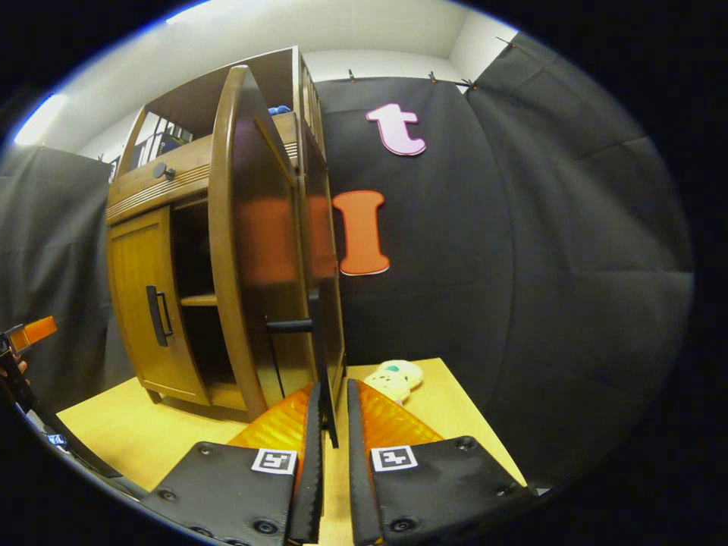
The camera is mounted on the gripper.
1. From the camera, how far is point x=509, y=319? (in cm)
83.0
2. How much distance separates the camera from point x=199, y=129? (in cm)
70.1
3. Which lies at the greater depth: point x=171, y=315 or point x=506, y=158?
point x=506, y=158
